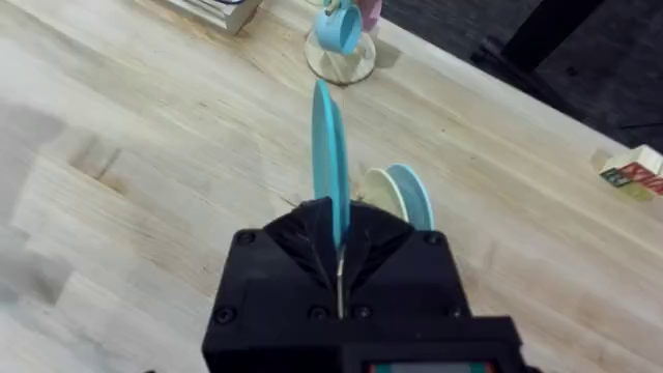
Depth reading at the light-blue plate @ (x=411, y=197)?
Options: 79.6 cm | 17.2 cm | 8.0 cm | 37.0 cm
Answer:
37.0 cm
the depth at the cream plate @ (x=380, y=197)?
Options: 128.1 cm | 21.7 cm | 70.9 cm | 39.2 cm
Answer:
39.2 cm
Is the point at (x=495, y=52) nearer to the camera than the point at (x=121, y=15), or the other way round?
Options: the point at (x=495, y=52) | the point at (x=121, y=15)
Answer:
the point at (x=121, y=15)
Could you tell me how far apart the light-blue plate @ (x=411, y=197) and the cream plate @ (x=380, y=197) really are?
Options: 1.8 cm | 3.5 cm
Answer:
3.5 cm
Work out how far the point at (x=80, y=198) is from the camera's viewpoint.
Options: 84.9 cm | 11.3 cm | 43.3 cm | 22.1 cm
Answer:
43.3 cm
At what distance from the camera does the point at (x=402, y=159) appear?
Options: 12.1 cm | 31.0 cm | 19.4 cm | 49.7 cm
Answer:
49.7 cm
